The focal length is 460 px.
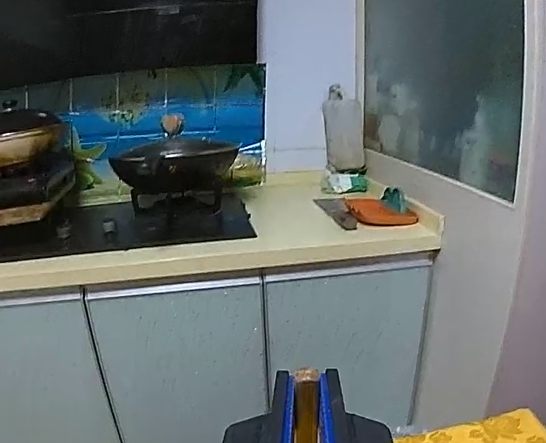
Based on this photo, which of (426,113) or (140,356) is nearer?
(140,356)

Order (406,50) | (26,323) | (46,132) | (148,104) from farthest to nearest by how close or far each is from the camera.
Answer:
(148,104)
(406,50)
(46,132)
(26,323)

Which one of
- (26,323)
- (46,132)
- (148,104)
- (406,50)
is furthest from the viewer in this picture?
(148,104)

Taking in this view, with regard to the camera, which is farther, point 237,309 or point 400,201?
point 400,201

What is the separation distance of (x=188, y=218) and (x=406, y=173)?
547 millimetres

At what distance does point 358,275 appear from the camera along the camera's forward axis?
93.7 cm

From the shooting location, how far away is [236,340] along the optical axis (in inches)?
36.35

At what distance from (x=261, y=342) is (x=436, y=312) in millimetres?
400

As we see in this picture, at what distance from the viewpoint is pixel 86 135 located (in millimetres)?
1275

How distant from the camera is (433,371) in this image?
98.8 cm

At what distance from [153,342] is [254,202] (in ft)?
1.578

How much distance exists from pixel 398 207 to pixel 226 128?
1.956ft

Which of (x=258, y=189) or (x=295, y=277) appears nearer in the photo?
(x=295, y=277)

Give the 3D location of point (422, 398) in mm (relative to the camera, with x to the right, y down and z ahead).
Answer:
(374, 439, 1037)

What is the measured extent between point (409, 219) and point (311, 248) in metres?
0.263

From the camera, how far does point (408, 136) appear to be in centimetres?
110.8

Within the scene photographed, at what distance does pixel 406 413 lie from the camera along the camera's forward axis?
1087mm

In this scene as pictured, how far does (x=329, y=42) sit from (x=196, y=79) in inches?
16.52

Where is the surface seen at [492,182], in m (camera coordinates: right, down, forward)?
(0.395, -0.079, 0.759)

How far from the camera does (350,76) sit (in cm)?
137.7

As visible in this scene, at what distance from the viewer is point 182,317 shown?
888 mm

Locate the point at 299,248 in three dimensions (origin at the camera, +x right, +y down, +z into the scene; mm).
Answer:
(52, 53, 893)

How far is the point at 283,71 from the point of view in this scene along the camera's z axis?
1336mm
